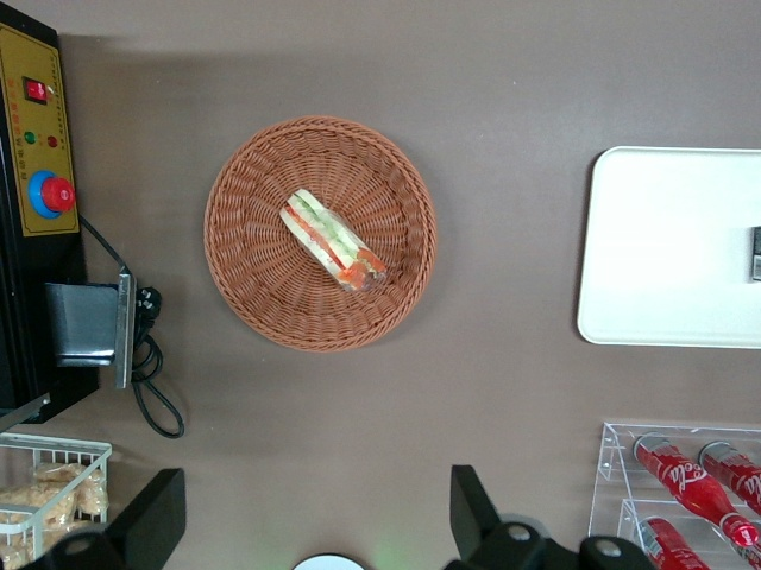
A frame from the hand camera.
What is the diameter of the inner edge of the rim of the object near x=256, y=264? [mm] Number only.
272
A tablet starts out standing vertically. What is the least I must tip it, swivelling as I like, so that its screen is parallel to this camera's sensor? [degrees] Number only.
81
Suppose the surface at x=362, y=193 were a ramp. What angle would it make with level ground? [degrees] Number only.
1
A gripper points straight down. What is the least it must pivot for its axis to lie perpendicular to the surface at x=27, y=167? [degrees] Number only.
86
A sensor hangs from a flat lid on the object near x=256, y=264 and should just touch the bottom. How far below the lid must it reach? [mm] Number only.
42
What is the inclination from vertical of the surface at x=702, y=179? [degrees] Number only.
90
